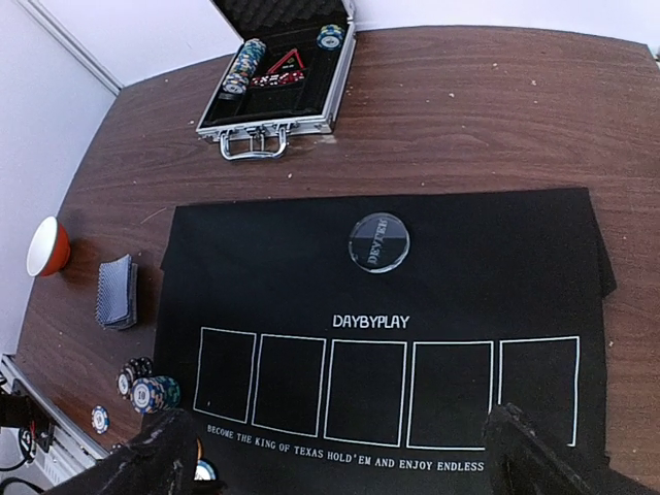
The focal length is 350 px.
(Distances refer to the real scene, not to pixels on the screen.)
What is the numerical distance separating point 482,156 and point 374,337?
0.220 meters

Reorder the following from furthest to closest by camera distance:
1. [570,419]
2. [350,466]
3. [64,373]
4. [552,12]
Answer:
[64,373] > [552,12] > [350,466] > [570,419]

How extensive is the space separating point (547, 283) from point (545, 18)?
398mm

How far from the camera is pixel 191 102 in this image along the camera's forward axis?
0.562 m

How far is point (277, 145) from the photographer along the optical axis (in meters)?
0.443

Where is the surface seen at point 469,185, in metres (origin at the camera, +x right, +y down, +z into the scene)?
(0.139, -0.061, 0.341)

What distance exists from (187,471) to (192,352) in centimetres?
30.4

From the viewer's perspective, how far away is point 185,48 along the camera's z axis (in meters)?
0.605

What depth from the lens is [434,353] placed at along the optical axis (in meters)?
0.289

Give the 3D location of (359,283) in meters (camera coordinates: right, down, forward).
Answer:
(0.024, 0.037, 0.336)

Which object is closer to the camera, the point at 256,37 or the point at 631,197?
the point at 631,197

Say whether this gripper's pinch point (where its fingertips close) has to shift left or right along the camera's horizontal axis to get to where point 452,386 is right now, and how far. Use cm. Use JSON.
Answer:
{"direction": "right", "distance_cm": 9.9}

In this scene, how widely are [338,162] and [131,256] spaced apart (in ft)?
1.087

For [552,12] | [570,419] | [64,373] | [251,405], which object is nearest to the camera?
[570,419]

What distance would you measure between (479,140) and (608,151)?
0.515 feet

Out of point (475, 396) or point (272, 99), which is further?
point (272, 99)

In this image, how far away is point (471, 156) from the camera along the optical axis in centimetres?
35.2

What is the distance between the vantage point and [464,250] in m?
0.312

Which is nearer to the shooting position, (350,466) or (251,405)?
(350,466)

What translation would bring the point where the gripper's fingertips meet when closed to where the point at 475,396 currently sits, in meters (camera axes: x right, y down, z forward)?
(0.118, 0.074, 0.171)

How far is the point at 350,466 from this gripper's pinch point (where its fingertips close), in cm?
23.2

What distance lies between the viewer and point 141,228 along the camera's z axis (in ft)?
1.559

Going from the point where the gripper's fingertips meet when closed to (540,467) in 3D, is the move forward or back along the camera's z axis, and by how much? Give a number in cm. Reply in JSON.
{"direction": "back", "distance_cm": 2.9}

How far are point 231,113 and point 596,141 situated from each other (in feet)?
1.579

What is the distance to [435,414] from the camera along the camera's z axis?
0.882 feet

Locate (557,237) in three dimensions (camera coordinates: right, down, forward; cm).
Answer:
(20.5, -0.6, 27.9)

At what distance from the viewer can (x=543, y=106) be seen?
0.346 meters
